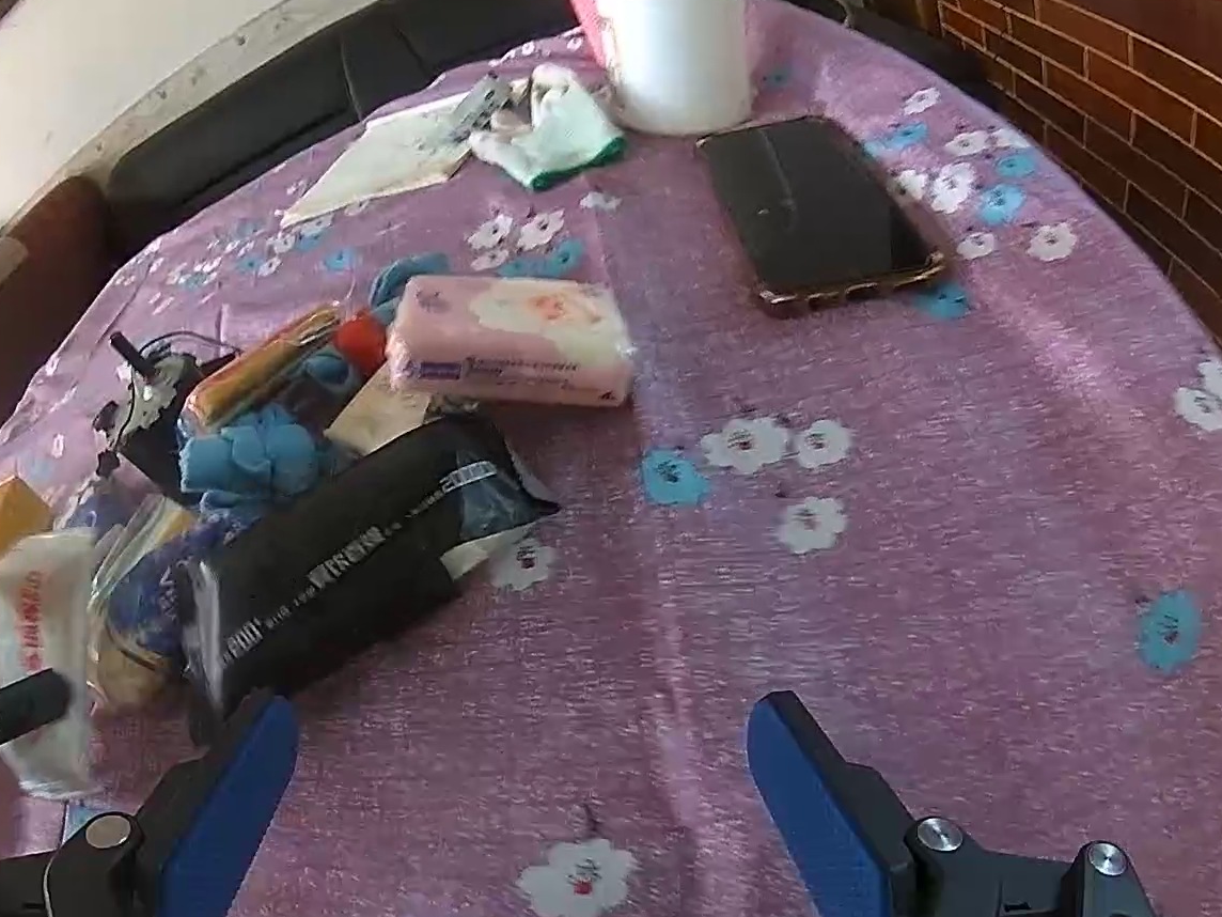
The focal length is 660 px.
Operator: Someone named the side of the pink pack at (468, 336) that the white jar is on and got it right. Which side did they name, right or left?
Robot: Right.
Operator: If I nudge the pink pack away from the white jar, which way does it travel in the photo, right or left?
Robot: Left.
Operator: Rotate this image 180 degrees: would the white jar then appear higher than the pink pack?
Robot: No.
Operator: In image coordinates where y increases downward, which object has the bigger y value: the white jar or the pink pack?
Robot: The pink pack.
